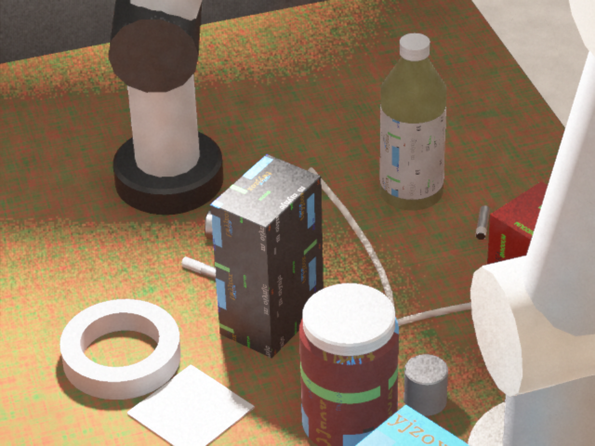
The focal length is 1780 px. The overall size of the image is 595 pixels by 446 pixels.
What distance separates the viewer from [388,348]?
1536mm

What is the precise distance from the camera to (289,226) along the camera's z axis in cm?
163.5

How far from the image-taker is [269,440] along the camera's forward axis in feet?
5.32

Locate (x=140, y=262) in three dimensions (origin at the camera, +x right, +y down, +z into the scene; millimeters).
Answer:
(-160, 40, 1815)

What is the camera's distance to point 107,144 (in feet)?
6.46

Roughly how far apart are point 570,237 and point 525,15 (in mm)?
2098

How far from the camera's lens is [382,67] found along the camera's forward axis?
207.0 centimetres

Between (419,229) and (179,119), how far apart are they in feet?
0.89

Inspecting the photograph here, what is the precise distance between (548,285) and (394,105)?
1.529 ft

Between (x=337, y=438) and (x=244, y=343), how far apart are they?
6.78 inches

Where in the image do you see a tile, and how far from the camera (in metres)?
(191, 410), 1.649 metres

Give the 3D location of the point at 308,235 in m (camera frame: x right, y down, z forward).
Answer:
(0.010, 0.012, 1.674)

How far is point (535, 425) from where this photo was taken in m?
1.49

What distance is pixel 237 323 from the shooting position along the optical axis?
170.2cm

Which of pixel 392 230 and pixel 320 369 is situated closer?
pixel 320 369

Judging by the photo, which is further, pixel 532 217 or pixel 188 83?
pixel 188 83

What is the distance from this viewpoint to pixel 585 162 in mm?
1237

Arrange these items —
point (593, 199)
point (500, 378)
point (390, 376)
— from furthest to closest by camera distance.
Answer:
point (390, 376) > point (500, 378) > point (593, 199)
